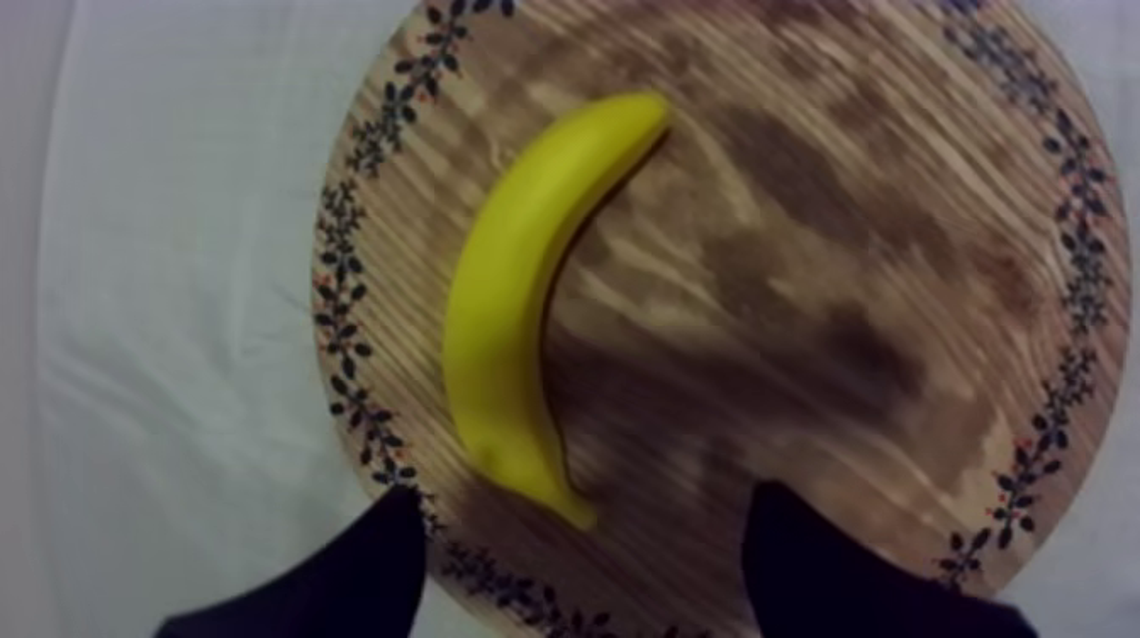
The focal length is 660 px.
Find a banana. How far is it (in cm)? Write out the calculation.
Pixel: (591, 146)
Opposite edges: (508, 487), (576, 110)
Span in the image = sqrt((576 - 508)**2 + (487 - 110)**2) = 383 px
Physical span ~ 14.3 cm
Depth = focal length * physical span / span in the image = 660 * 14.3 / 383 = 24.6 cm
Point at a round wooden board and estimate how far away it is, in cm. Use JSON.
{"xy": [837, 328], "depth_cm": 22.1}
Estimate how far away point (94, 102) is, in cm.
31.4
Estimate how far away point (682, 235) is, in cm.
23.2
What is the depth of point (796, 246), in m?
0.222
